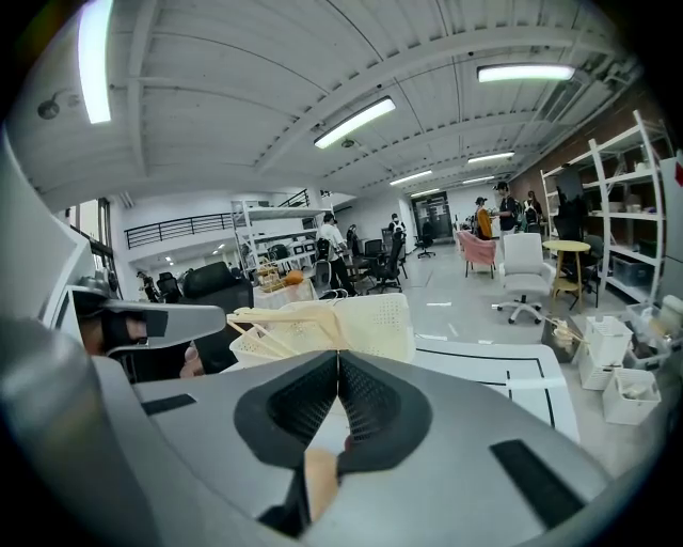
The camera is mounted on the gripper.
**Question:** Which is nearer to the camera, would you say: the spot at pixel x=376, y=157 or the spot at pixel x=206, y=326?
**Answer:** The spot at pixel x=206, y=326

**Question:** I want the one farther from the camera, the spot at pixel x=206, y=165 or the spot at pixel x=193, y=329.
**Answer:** The spot at pixel x=206, y=165

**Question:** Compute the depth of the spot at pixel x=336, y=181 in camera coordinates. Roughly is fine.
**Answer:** 4.3 meters

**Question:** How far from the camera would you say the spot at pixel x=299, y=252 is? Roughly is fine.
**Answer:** 2.9 meters

